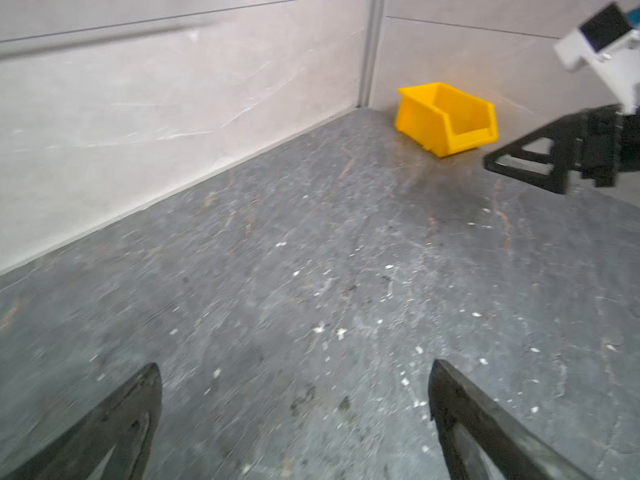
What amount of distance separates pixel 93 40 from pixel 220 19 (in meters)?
0.194

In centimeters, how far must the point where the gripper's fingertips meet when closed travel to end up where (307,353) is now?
20.0

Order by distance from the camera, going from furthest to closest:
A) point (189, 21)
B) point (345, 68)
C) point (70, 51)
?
point (345, 68), point (189, 21), point (70, 51)

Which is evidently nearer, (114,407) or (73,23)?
(114,407)

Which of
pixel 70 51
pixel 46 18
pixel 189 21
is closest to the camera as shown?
pixel 46 18

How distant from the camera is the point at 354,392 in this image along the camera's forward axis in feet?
0.865

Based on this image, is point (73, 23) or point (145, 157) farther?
point (145, 157)

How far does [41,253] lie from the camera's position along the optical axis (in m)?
0.356

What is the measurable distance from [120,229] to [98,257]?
5.5 cm

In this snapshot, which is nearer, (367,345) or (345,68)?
(367,345)

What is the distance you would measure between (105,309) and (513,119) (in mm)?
767

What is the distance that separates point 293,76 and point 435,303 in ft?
1.708

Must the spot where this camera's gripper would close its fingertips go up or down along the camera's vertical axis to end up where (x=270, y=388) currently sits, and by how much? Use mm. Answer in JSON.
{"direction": "down", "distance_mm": 86}

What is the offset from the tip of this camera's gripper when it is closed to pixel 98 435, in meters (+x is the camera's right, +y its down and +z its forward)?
(-0.046, -0.002, -0.032)

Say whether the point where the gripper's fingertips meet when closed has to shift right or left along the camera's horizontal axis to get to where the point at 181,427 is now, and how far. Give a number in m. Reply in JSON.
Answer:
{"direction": "left", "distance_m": 0.114}

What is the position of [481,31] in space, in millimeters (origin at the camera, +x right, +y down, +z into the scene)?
(312, -380, 538)

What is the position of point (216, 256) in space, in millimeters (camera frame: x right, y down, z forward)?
(-146, 21, 365)

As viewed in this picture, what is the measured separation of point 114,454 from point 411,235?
0.395 meters

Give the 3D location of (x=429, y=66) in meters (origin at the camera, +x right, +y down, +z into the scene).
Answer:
(0.243, -0.367, 0.617)

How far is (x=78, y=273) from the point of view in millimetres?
332

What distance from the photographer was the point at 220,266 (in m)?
0.355

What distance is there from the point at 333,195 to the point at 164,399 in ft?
1.166

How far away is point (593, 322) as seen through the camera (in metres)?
0.333

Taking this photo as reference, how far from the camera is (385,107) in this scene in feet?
2.383

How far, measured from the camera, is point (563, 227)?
1.449 feet

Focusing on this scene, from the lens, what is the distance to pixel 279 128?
62.0 cm

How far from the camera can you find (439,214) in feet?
1.474
